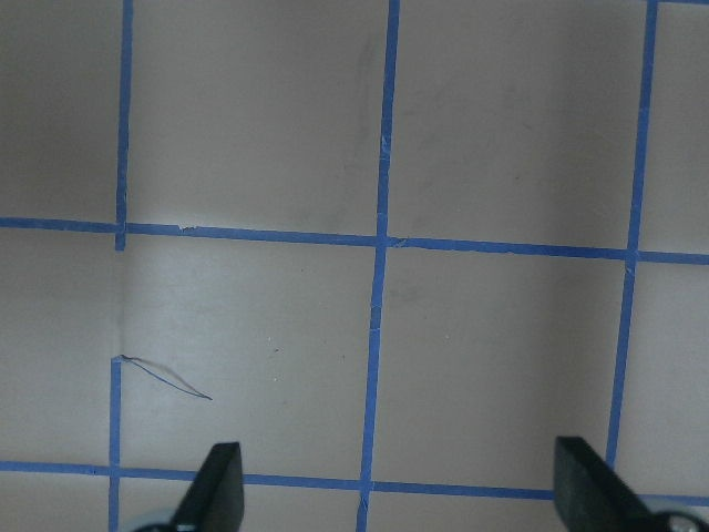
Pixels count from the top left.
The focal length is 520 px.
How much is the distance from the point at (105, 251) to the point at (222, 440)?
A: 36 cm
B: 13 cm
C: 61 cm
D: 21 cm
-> D
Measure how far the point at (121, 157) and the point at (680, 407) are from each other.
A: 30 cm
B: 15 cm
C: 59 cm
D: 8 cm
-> C
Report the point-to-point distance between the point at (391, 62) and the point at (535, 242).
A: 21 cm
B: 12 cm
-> A
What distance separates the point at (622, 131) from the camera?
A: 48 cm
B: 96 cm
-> A
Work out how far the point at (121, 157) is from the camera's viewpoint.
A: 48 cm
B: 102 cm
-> A
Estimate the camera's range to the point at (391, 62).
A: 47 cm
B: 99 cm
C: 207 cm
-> A
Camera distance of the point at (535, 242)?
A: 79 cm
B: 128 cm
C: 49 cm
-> C
